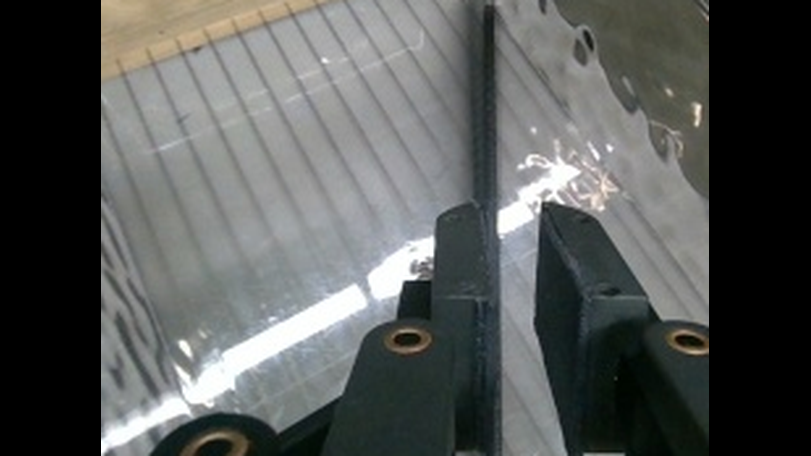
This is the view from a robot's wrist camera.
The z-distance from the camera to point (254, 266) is 17.8 centimetres.
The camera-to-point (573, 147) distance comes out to 19.4 centimetres.
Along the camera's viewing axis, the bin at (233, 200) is 18.6 centimetres out.
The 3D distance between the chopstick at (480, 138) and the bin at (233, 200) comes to 8.3 centimetres.
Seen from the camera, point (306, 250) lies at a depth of 18.0 centimetres.
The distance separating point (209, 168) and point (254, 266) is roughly 3.7 centimetres.
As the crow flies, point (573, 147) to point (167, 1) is 15.1 centimetres.
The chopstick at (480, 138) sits 19.5 centimetres from the camera.
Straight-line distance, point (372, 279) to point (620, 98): 9.5 centimetres.
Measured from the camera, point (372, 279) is 17.7 centimetres away.
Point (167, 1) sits 20.5 centimetres from the camera.
